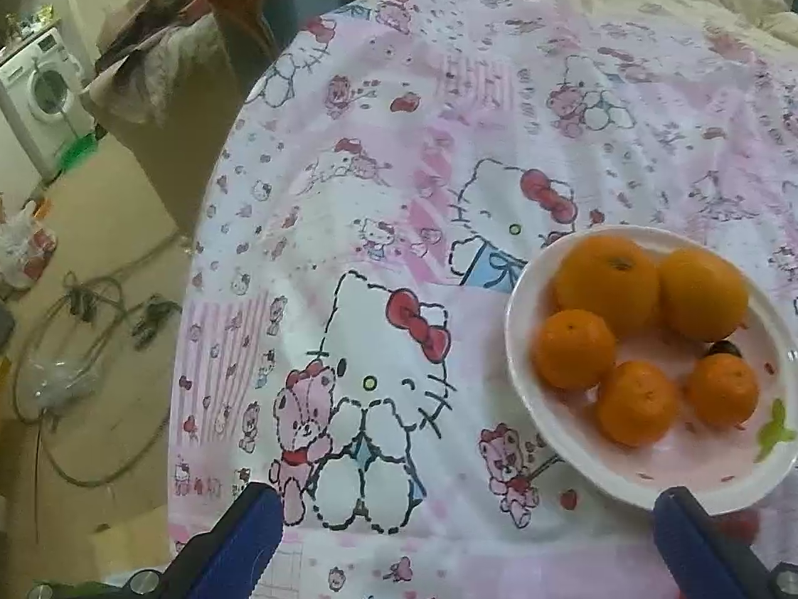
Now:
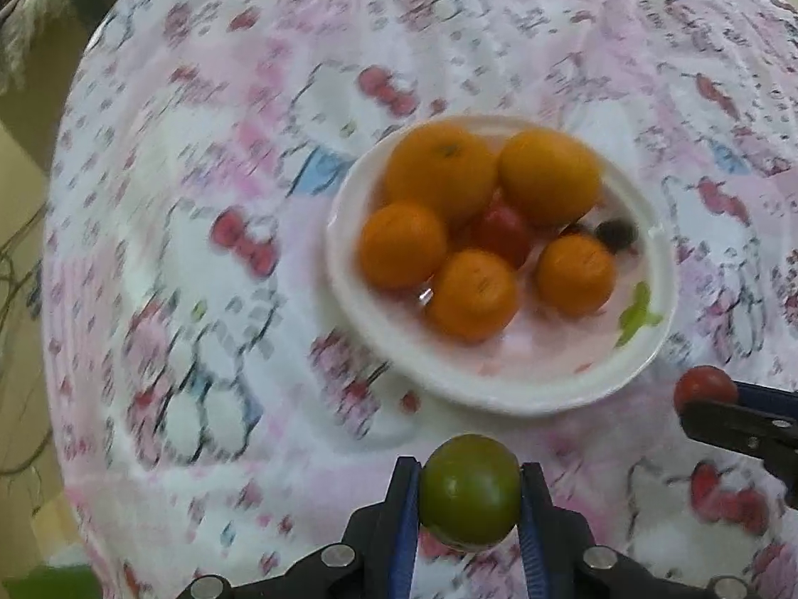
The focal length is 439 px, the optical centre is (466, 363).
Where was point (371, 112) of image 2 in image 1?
[535, 215]
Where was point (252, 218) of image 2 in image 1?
[425, 302]
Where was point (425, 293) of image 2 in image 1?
[589, 397]
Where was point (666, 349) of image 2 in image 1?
[796, 465]
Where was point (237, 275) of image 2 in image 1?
[409, 356]
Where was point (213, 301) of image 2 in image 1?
[384, 377]
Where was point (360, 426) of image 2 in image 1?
[521, 519]
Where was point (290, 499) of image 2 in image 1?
[443, 581]
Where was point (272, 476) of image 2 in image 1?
[428, 557]
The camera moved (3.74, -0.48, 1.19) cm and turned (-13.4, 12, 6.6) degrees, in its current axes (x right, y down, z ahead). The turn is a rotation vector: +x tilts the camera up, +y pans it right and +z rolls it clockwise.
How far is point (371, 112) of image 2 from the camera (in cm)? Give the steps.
In image 1: (535, 215)
Lens distortion: too large to triangulate
Depth ≈ 25.8 cm
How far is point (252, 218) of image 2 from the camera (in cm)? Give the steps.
In image 1: (425, 302)
Lens distortion: too large to triangulate
Depth ≈ 21.3 cm
